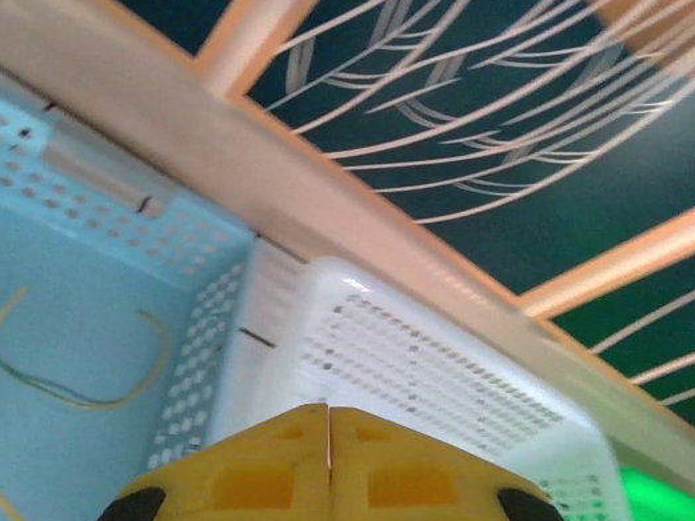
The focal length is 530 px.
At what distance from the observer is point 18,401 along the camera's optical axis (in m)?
0.289

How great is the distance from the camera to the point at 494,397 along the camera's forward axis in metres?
0.469

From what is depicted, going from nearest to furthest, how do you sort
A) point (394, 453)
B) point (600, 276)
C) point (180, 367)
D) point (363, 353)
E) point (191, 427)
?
point (394, 453) < point (191, 427) < point (180, 367) < point (363, 353) < point (600, 276)

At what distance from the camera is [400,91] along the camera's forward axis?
363 millimetres

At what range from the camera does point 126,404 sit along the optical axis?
328mm

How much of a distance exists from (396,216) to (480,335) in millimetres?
179

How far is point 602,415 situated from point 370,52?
51.1cm

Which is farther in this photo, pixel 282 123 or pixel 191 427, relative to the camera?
pixel 282 123

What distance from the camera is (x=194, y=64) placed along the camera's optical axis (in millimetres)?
365

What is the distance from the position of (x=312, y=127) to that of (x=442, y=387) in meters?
0.243

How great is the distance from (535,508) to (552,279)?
17.55 inches

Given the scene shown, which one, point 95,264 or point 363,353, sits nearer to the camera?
point 95,264

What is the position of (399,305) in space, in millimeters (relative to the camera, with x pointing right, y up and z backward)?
(38, -33, -395)

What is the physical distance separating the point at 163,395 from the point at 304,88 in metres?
0.232

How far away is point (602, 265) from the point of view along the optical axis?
45.9cm

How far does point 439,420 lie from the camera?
0.496 metres

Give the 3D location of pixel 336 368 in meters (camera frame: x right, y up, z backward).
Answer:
(-0.009, -0.089, -0.440)

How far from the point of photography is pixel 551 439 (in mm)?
498

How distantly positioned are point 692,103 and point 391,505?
1.224ft

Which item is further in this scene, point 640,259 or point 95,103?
point 640,259

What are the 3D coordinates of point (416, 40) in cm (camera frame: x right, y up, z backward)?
(4.4, 14.1, -33.5)

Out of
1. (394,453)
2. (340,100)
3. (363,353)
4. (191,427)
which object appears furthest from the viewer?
(363,353)

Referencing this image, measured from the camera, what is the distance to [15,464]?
10.85 inches
